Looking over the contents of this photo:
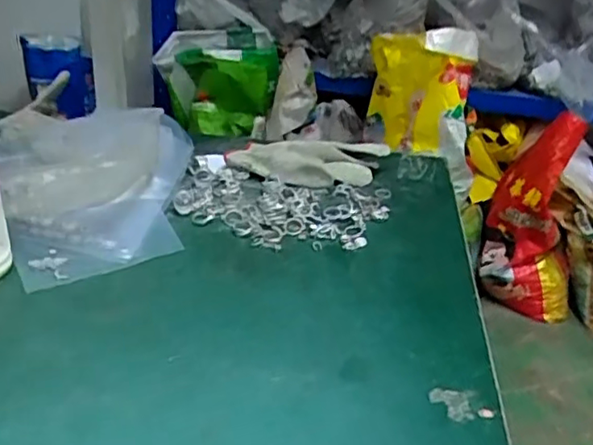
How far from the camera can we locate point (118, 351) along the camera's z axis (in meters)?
0.49

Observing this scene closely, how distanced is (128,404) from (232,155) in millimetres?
423

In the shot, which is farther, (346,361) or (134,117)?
(134,117)

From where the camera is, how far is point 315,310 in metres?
0.55

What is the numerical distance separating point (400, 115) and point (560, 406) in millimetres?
837

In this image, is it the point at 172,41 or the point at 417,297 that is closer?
the point at 417,297

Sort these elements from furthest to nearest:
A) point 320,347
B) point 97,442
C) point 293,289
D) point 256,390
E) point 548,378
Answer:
point 548,378
point 293,289
point 320,347
point 256,390
point 97,442

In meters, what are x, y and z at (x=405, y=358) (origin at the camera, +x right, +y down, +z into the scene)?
(0.089, 0.110, 0.503)

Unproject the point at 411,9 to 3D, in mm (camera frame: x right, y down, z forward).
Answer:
(328, -608, 1763)

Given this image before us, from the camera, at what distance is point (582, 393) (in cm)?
157.6

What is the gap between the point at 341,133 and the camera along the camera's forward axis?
1.93 metres

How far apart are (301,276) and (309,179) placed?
0.631 feet

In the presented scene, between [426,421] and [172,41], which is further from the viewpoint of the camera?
[172,41]

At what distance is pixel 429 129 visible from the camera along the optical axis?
1.64 m

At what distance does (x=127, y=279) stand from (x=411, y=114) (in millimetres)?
1210

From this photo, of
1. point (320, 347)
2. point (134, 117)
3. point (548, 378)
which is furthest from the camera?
point (548, 378)

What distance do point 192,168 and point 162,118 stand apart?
9.0 centimetres

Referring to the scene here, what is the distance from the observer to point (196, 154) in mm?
797

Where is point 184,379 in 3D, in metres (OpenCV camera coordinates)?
(-0.085, 0.118, 0.466)

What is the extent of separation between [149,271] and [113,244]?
5.6cm

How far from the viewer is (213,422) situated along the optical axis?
43.2cm

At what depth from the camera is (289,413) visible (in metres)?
0.44

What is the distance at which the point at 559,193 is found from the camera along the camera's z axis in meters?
1.74
